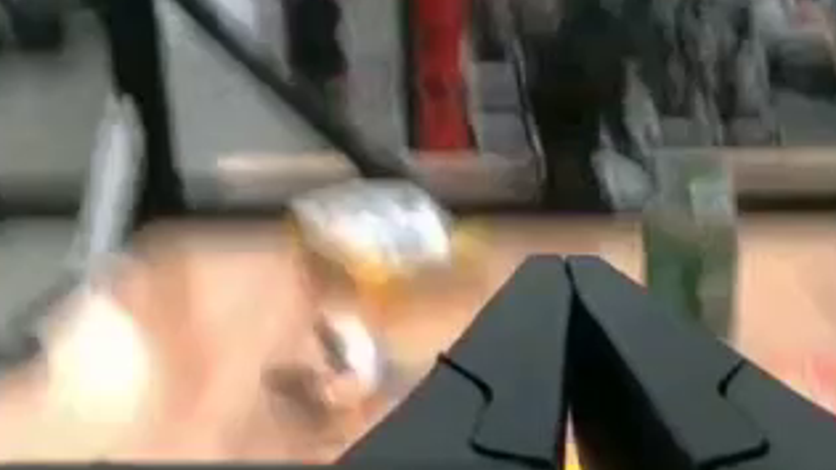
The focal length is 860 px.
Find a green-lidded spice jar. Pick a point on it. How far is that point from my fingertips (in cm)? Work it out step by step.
Where the fingertips would meet: pixel (560, 286), depth ~ 10.9 cm
Green-lidded spice jar: pixel (694, 205), depth ~ 47.5 cm
Ahead = object depth - fingertip depth = 47.5 - 10.9 = 36.6 cm
Right of the fingertips ~ 11.0 cm
Down from the fingertips ~ 1.8 cm
Distance = sqrt(ahead**2 + right**2 + down**2) = sqrt(36.6**2 + 11.0**2 + 1.8**2) = 38.3 cm
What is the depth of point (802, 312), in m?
0.566
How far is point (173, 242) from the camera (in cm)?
73.1
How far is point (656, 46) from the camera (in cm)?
54.2
